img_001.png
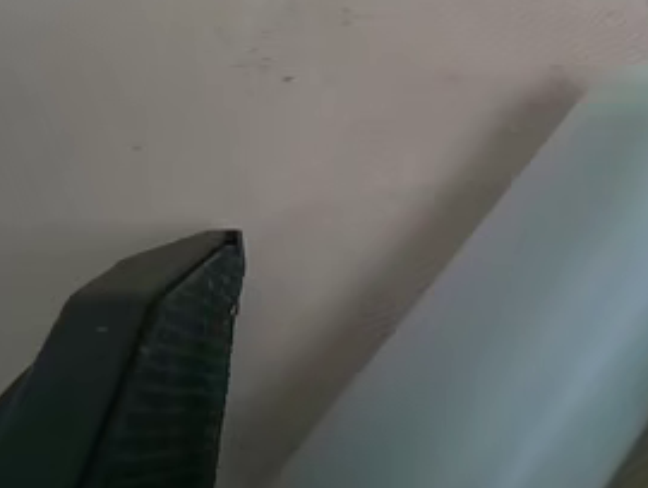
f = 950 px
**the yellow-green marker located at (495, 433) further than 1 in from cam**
Yes.

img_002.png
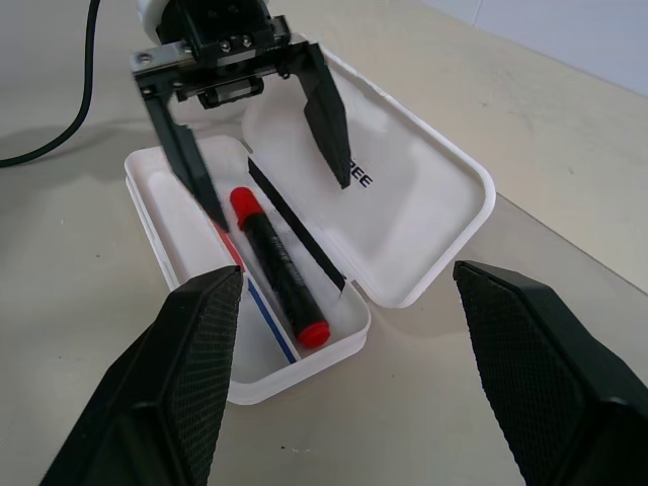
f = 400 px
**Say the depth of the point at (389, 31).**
About 22.5 in.

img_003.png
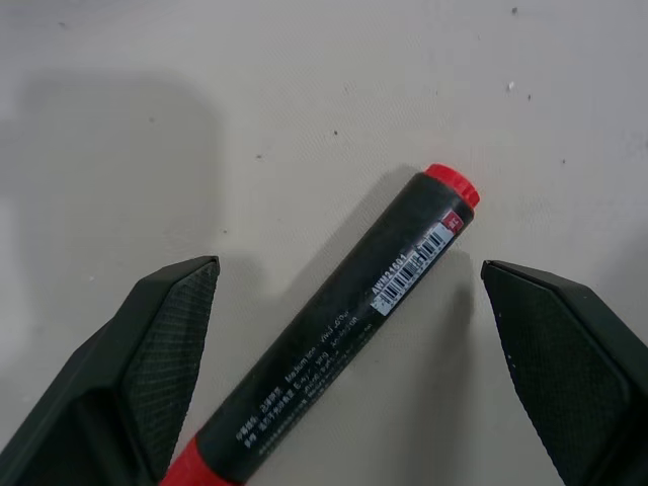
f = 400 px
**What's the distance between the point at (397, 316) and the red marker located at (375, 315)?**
About 0.5 in.

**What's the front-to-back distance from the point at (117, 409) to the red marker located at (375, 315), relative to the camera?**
About 1.5 in.

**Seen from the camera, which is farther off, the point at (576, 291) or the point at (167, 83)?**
The point at (167, 83).

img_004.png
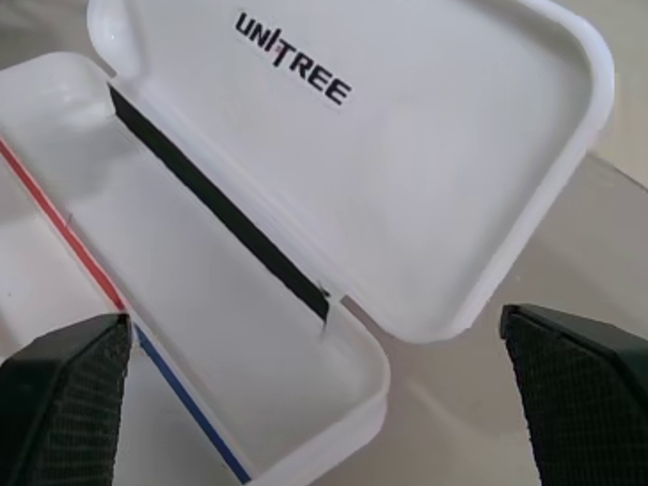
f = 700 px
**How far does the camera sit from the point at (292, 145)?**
About 9.0 in.

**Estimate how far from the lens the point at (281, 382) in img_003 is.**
About 3.8 in.

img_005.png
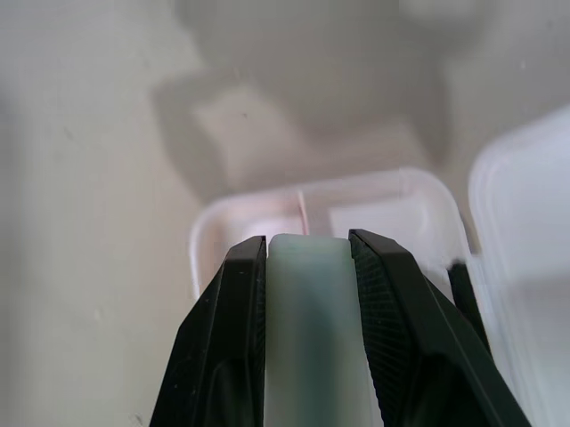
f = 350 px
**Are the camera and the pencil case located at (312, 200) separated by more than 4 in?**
Yes.

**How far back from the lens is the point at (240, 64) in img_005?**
About 5.9 in.

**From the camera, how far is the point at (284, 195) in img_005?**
About 5.4 in.

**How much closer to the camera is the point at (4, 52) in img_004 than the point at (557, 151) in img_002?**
3.9 in.

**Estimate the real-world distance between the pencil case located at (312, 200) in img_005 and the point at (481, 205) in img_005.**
About 2.3 in.

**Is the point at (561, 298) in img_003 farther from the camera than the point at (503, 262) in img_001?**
No.

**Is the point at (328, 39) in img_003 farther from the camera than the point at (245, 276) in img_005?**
Yes.

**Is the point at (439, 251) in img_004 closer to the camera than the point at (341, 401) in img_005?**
No.

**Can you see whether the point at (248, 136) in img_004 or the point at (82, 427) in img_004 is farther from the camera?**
The point at (248, 136) in img_004.

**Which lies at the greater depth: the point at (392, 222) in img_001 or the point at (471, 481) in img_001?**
The point at (392, 222) in img_001.

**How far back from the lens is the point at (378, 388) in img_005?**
About 2.9 in.

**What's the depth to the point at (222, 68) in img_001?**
About 4.9 in.

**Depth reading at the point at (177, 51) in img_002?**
About 7.1 in.

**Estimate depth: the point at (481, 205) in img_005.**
About 4.7 in.

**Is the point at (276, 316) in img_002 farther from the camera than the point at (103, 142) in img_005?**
Yes.

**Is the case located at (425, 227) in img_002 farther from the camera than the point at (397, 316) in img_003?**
Yes.

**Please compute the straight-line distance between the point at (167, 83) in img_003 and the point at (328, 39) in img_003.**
About 1.9 in.

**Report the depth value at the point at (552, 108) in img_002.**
About 18.3 in.

